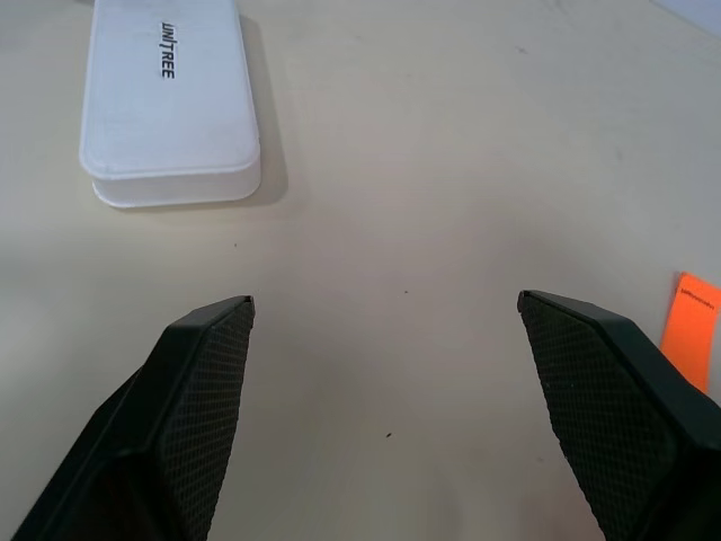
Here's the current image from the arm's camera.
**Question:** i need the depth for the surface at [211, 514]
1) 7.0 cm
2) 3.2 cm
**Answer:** 1

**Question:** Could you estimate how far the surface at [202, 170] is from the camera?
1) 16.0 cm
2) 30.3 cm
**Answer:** 1

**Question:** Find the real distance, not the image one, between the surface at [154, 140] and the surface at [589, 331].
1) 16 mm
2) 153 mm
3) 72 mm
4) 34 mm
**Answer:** 2

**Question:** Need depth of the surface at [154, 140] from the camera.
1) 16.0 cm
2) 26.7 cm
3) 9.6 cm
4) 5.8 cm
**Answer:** 1

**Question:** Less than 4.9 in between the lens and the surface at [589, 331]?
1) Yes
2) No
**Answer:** 1

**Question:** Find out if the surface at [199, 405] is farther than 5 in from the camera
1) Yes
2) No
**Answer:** 2

